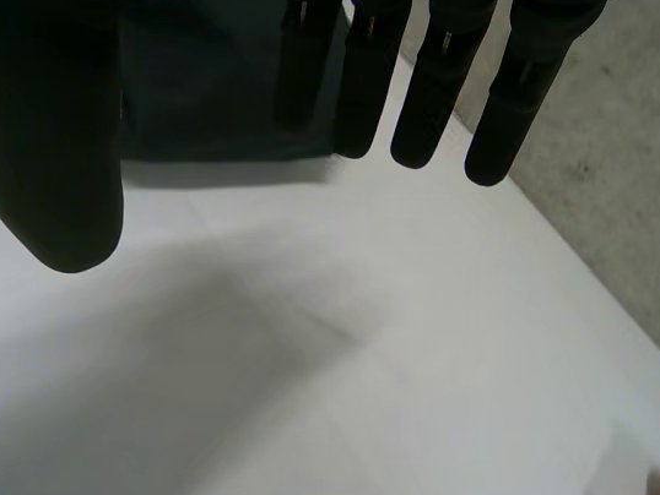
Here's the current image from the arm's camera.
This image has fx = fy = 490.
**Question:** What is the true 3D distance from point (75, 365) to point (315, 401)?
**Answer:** 109 mm

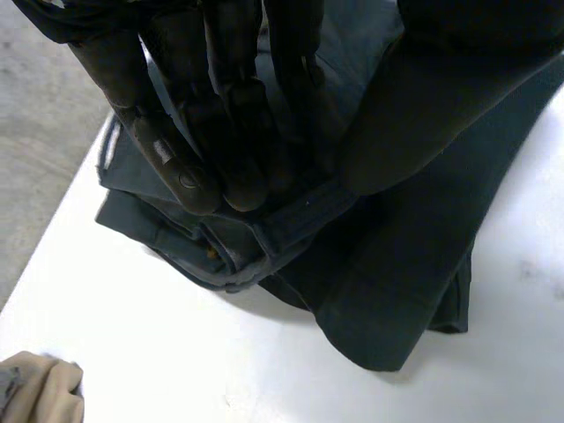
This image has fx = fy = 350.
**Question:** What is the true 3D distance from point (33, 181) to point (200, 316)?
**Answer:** 472 mm

